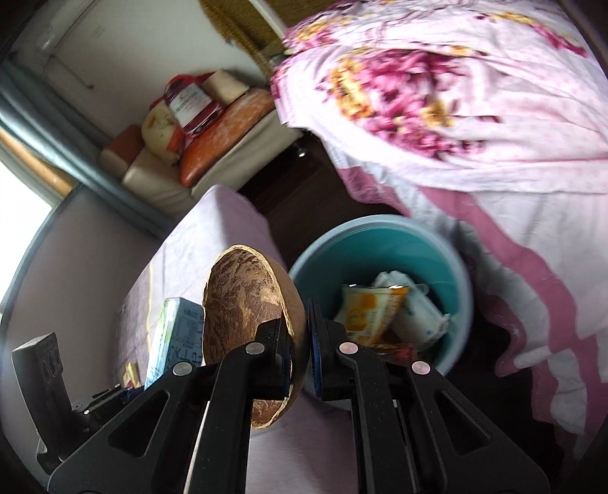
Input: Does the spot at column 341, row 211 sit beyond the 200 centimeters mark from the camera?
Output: No.
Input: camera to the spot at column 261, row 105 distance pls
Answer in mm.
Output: 958 millimeters from the camera.
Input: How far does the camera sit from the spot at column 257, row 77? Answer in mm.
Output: About 1346 millimeters.
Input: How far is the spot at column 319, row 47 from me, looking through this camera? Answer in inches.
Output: 17 inches from the camera.
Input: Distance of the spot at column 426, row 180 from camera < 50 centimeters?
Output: Yes.
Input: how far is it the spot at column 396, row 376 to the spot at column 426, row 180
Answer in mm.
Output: About 221 millimeters apart.
